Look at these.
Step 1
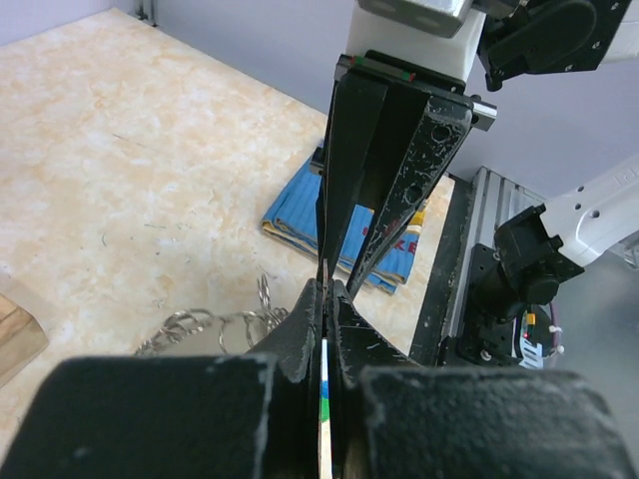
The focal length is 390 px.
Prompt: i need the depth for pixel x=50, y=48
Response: About 59.2 centimetres.

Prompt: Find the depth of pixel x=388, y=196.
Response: Its depth is about 19.1 centimetres.

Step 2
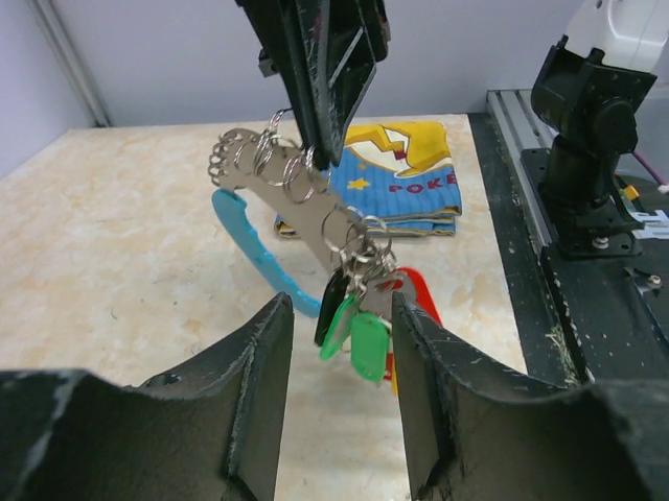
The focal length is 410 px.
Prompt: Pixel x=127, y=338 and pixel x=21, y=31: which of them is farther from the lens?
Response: Pixel x=21, y=31 is the farther one.

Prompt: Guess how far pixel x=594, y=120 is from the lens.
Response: Maybe 33.3 centimetres.

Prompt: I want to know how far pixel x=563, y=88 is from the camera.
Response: Approximately 34.8 centimetres.

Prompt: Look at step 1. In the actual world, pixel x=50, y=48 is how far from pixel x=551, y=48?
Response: The distance is about 69.5 centimetres.

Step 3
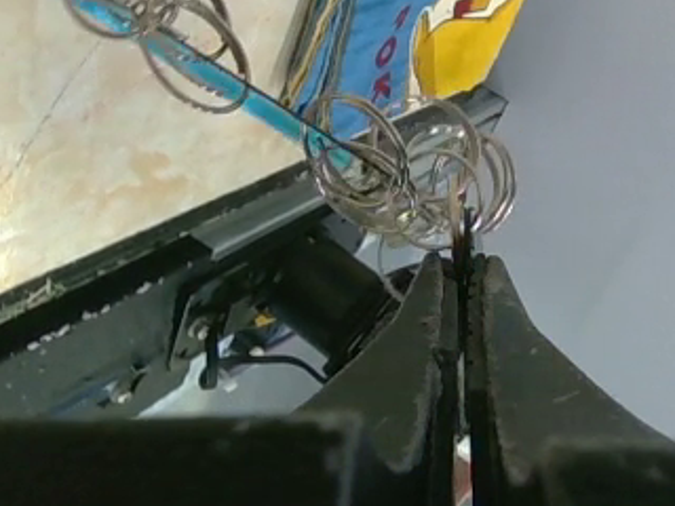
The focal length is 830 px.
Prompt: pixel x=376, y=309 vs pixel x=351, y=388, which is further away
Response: My answer is pixel x=376, y=309.

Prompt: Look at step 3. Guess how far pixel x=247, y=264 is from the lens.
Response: 49.9 centimetres or so.

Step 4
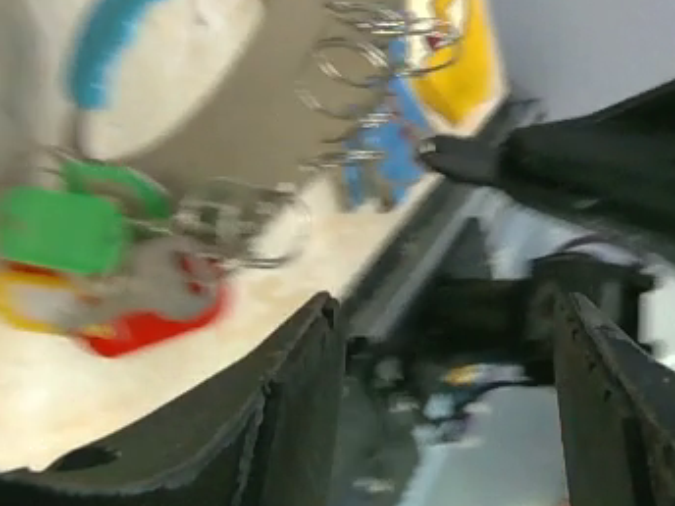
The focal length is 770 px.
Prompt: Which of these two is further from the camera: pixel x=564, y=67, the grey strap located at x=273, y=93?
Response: Pixel x=564, y=67 sits farther back.

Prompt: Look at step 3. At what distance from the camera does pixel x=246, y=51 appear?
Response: The camera is 37.2 centimetres from pixel x=246, y=51.

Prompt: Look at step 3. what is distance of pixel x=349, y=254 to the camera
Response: About 54.3 centimetres from the camera.

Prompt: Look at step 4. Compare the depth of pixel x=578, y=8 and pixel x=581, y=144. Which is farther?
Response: It's pixel x=578, y=8.

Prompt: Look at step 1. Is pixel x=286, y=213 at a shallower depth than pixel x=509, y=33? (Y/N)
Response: N

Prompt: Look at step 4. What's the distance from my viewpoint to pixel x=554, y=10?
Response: 70.1 centimetres.

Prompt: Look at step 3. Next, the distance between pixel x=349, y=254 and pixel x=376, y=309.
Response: 5.1 centimetres or so.

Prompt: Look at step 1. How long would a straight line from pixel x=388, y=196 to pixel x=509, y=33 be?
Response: About 10.3 centimetres, straight-line.

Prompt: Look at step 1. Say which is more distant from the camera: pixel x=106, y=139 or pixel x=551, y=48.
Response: Pixel x=106, y=139 is further away.

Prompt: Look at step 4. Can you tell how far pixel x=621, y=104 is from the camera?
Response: 19.8 centimetres.

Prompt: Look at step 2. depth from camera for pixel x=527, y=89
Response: 67.0 centimetres.

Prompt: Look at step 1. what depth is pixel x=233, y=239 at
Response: About 47.5 centimetres.

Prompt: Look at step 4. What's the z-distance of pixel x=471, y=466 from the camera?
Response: The depth is 62.2 centimetres.

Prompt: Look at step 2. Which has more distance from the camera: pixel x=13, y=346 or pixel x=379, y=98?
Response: pixel x=379, y=98

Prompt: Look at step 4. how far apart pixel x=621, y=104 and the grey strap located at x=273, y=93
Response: Best guess: 9.8 centimetres.

